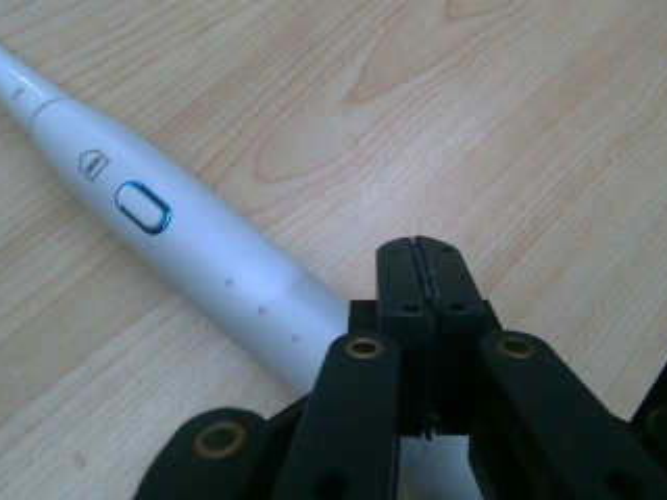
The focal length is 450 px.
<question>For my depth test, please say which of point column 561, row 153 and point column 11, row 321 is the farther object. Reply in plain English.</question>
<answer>Between point column 561, row 153 and point column 11, row 321, the one lying at greater depth is point column 561, row 153.</answer>
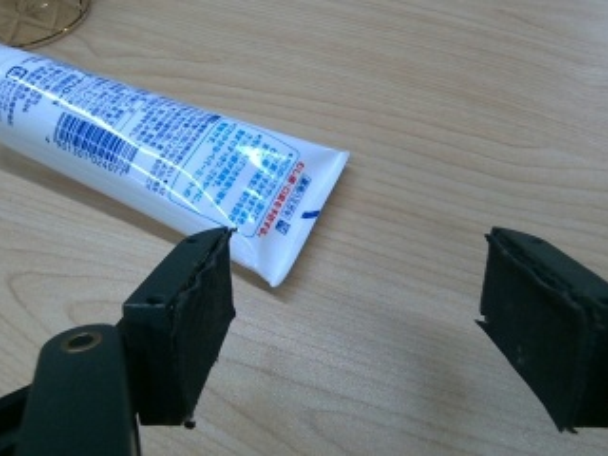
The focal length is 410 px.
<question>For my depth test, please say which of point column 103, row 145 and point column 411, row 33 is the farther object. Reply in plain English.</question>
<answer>Between point column 103, row 145 and point column 411, row 33, the one lying at greater depth is point column 411, row 33.</answer>
